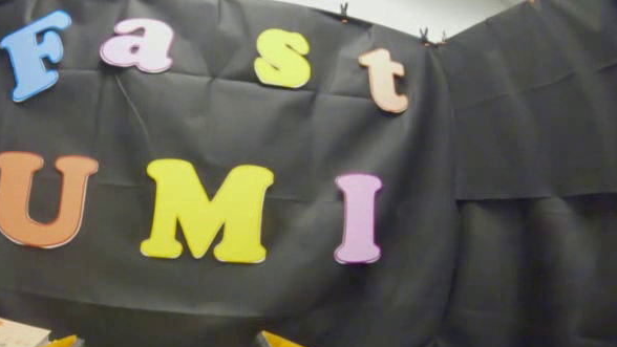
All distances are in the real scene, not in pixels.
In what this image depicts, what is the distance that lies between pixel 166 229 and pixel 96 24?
0.769m

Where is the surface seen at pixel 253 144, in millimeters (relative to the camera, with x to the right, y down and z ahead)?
(-146, -91, 905)

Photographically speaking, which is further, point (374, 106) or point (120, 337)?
point (374, 106)

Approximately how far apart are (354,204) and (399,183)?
0.185m

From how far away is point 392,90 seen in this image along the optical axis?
3.599 feet

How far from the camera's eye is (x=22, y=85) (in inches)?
27.44

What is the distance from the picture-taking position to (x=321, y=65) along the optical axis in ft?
3.397

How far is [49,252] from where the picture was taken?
661 millimetres

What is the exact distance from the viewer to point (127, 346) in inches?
27.13

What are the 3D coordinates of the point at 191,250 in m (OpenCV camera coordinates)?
(-0.293, 0.226, 0.808)

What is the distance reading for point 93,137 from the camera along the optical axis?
76.1 cm

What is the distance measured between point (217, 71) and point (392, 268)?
0.845m

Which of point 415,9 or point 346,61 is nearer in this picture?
point 346,61

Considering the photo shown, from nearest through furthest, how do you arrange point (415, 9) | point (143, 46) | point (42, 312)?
point (42, 312) < point (143, 46) < point (415, 9)

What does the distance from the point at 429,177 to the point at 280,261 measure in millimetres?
585

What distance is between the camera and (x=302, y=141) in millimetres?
963

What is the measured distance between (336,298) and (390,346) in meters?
0.292

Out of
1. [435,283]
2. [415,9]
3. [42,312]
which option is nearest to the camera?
[42,312]

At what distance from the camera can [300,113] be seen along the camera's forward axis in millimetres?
973

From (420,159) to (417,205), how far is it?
0.169 meters

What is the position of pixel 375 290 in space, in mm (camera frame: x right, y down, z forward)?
(230, 391, 972)

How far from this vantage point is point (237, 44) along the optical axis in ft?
3.096

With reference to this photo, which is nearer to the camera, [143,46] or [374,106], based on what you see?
[143,46]
